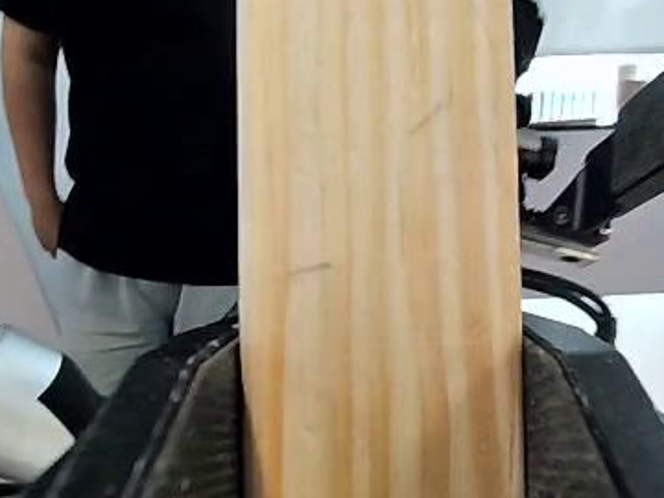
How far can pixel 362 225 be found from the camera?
84mm

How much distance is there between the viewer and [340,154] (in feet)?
0.281

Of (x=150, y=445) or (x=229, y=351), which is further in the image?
(x=229, y=351)

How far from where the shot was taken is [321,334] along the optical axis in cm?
8.2

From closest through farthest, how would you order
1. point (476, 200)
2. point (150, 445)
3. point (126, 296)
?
point (150, 445) → point (476, 200) → point (126, 296)

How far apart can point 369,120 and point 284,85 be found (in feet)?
0.046

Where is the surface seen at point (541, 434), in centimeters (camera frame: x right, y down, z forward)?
(2.9, 2.5, 7.3)

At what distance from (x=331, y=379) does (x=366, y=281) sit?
0.015 metres

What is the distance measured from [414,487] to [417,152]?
0.049 m

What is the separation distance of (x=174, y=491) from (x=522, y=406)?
4.9 centimetres

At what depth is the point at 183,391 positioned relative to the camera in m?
0.068

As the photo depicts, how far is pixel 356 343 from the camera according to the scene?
0.081m

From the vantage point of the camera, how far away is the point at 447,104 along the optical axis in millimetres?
84

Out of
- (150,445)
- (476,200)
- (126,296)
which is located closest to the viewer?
(150,445)

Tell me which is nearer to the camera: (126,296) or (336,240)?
(336,240)

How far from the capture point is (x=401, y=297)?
8.1 cm

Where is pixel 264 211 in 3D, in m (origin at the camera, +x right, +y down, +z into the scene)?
(-0.010, -0.006, 0.087)

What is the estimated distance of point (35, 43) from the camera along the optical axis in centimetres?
94.9

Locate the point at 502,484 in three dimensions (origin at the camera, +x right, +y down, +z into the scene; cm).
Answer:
(2.5, 3.4, 7.7)

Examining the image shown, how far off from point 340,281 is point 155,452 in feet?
0.115

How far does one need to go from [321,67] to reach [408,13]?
0.049ft

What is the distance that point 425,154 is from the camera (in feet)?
0.275

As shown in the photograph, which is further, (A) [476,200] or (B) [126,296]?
(B) [126,296]
